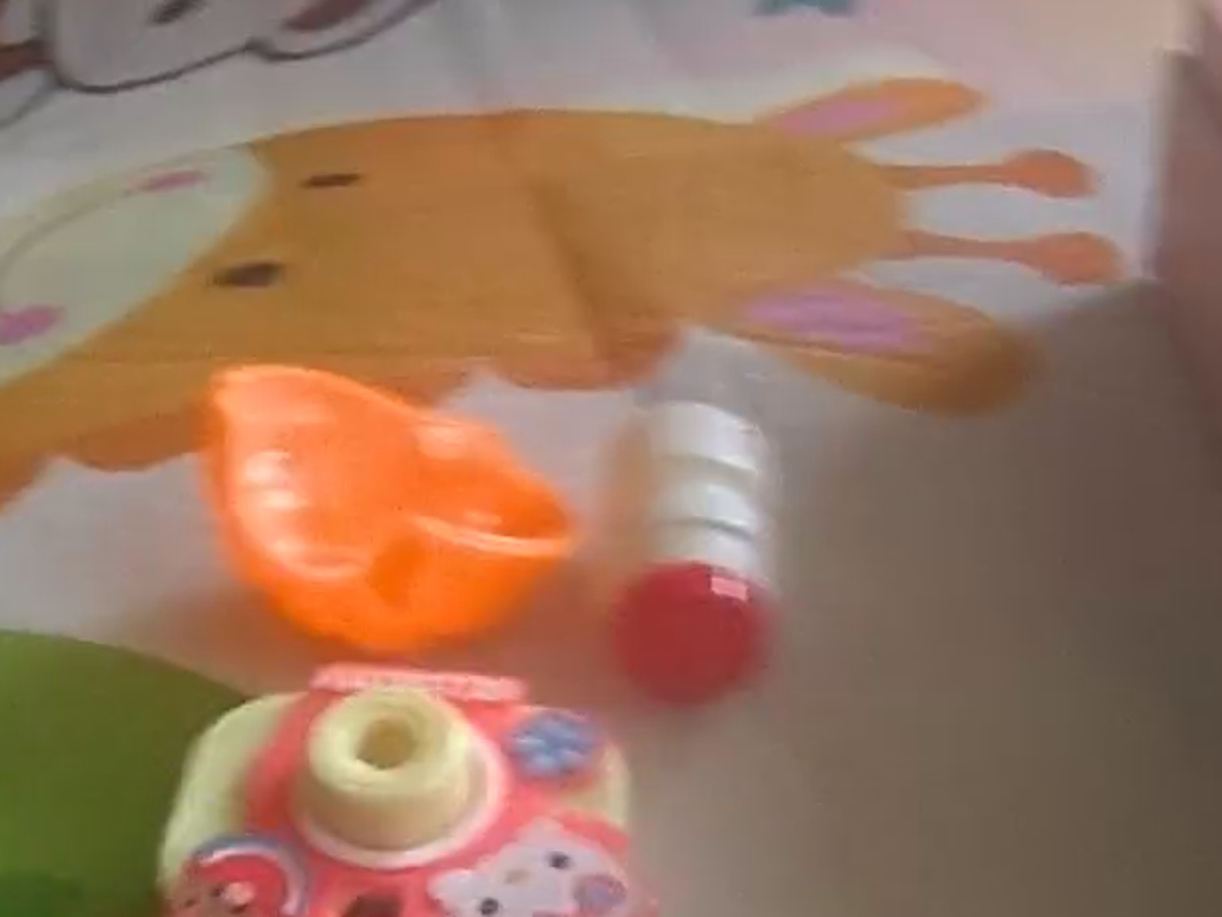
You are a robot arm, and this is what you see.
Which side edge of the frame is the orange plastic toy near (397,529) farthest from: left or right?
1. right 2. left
1. right

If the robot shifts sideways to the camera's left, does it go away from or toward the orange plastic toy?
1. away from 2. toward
2. toward

